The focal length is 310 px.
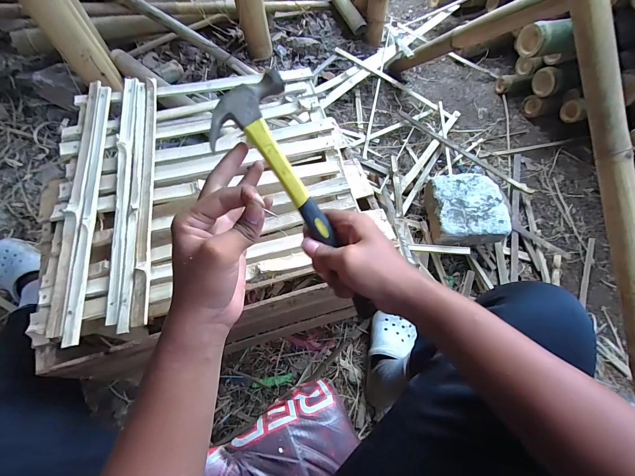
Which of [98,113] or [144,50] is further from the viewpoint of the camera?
[144,50]

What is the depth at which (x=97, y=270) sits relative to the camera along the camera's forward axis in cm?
48.4

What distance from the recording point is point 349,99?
1.172 metres

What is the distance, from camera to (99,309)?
1.522ft

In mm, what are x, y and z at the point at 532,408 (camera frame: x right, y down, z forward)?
(184, 146, 268)

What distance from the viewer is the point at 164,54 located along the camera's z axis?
1199 mm

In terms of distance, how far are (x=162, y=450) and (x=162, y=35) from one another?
1.419 meters

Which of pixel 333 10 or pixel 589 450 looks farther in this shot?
pixel 333 10

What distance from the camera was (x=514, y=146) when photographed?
1.128 meters

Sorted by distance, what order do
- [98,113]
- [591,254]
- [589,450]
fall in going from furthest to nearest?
[591,254]
[98,113]
[589,450]

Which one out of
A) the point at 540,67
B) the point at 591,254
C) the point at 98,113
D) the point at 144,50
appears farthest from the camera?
the point at 144,50

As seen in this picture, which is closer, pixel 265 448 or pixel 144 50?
pixel 265 448

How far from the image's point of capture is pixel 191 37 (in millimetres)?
1112

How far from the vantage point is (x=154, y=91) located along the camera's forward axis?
2.137 feet

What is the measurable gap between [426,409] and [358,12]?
135.5cm

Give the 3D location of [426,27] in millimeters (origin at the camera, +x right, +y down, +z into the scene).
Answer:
(451, -870, 1290)

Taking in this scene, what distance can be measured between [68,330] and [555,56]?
4.747ft

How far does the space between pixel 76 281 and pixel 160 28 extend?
1.165 meters

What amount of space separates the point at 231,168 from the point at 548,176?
114.1cm

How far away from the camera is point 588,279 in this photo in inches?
35.35

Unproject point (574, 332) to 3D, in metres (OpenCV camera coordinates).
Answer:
(0.296, 0.108, 0.360)

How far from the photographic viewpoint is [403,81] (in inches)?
48.37

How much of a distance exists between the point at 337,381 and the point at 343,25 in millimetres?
1352
